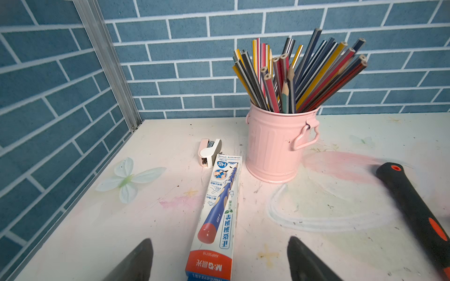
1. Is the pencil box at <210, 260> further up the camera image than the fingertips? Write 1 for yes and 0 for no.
0.
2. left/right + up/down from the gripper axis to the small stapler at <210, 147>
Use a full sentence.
The sideways and vertical offset from the gripper's axis to the small stapler at <210, 147> is 18 mm left and 38 mm down.
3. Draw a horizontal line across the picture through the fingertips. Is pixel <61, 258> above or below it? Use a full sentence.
In the picture, pixel <61, 258> is below the fingertips.
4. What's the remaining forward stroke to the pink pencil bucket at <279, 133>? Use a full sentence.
Counting only the direction the gripper points, the pink pencil bucket is ahead of the jaw tips by 124 mm.
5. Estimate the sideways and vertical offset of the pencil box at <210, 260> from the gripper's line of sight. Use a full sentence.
Aligning the claw with the pencil box in the end effector's frame takes 10 mm left and 75 mm down.
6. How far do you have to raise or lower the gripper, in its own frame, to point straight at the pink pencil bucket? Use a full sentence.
In the wrist view, the vertical jog that puts the tool tip in line with the pink pencil bucket is 16 mm up.
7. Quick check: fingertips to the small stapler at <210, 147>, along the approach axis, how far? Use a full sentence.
Measured along the approach axis, the fingertips are short of the small stapler at <210, 147> by 197 mm.
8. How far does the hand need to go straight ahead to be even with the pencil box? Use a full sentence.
In the pointing direction, the distance still to close between the jaws and the pencil box is 32 mm.
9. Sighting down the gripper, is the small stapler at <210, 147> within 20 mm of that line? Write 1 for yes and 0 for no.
0
